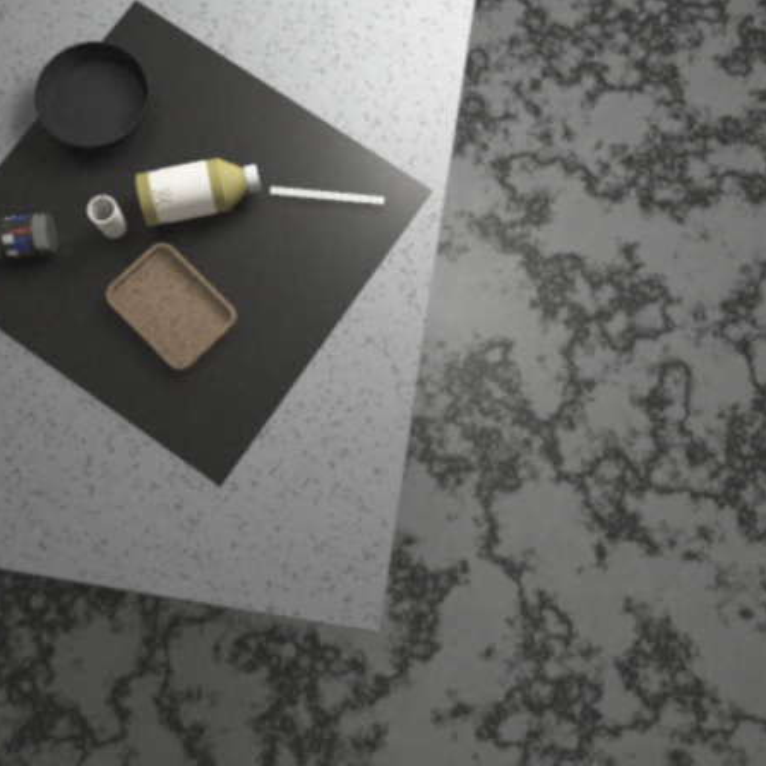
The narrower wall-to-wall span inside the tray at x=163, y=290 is 8.7 cm.
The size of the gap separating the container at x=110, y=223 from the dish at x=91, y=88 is 7.3 cm.
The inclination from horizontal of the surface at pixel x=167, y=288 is 0 degrees.
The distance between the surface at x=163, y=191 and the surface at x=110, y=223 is 7.1 cm.
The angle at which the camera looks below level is 79 degrees.
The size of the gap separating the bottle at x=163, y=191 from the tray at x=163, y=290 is 2.1 cm.
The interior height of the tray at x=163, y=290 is 0.9 cm.
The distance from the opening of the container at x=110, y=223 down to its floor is 5.4 cm.
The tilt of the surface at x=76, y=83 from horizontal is 0 degrees.
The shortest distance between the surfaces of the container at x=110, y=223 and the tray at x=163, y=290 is 4.1 cm.
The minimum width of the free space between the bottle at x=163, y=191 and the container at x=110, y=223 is 2.7 cm.
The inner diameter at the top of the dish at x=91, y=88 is 13.3 cm.
